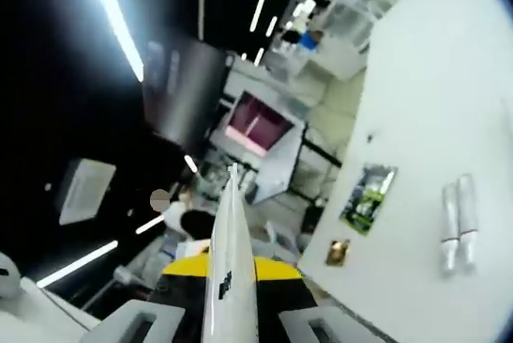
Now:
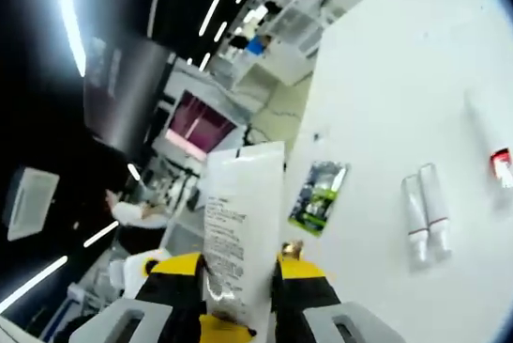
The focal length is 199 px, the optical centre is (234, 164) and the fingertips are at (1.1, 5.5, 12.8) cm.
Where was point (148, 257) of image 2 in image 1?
[202, 245]
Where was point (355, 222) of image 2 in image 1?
[398, 225]
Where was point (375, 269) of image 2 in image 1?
[409, 272]
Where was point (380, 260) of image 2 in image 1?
[414, 264]
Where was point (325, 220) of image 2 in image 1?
[372, 221]
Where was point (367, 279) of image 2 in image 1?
[400, 281]
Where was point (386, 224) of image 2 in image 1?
[424, 229]
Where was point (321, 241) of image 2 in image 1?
[366, 241]
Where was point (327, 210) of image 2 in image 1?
[374, 212]
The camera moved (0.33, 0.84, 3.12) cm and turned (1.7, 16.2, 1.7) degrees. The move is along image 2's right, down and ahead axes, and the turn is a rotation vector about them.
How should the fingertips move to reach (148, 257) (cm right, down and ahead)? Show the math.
Match in image 1: (202, 245)
Lens distortion: too large to triangulate
Depth by eye: about 18.0 cm
Right of the camera: about -9.1 cm
Down from the camera: about 9.7 cm
From the fingertips = (right, down, depth) - fingertips = (-9.1, 9.7, 18.0) - (1.1, 5.5, 12.8) = (-10.2, 4.2, 5.2) cm
Between the fingers? no
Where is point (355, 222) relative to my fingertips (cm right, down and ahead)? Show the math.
Match in image 1: (398, 225)
Lens distortion: too large to triangulate
Depth by eye: about 26.9 cm
Right of the camera: about 19.5 cm
Down from the camera: about 9.2 cm
From the fingertips = (right, down, depth) - fingertips = (19.5, 9.2, 26.9) - (1.1, 5.5, 12.8) = (18.4, 3.7, 14.1) cm
Between the fingers? no
